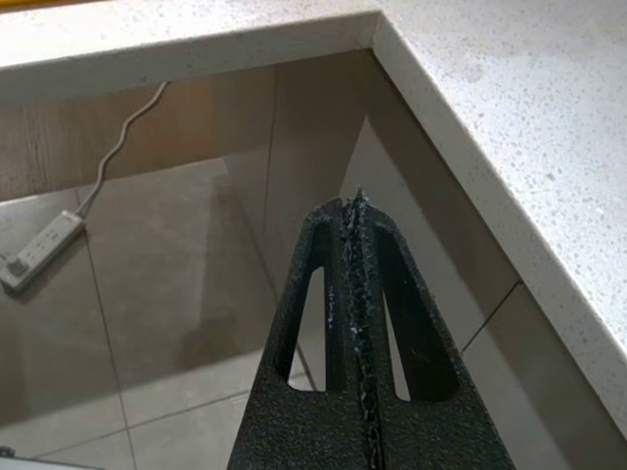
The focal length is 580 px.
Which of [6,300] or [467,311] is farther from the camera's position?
[6,300]

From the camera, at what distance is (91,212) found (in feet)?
4.366

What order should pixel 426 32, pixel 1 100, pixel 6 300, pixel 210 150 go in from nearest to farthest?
pixel 1 100, pixel 426 32, pixel 6 300, pixel 210 150

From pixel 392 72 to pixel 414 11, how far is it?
5.0cm

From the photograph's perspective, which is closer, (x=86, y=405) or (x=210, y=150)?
(x=86, y=405)

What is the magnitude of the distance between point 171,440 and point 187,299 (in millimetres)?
301

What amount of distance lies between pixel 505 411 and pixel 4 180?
4.203ft

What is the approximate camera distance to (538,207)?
37.6cm

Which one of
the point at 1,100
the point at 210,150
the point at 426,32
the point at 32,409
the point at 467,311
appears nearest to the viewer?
the point at 1,100

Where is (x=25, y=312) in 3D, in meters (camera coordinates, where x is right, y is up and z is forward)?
(-0.595, -0.160, 1.167)

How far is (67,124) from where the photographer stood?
58.68 inches

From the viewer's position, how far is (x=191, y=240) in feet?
4.344

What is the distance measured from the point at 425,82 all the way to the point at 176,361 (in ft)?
2.899

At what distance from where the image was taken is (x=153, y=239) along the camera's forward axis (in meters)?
1.311

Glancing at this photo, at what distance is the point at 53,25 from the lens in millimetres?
386

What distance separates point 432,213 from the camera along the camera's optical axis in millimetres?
516

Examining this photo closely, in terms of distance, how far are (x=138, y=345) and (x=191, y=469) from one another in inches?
10.74

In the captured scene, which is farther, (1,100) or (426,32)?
(426,32)

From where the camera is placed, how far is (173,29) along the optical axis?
0.400 m

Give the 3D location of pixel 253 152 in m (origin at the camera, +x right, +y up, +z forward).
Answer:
(-0.116, 0.158, 1.104)

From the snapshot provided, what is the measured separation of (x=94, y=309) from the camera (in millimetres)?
1193

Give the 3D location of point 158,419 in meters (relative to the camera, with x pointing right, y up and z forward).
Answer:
(-0.296, -0.351, 1.084)

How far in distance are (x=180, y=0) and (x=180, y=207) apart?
98.3 cm
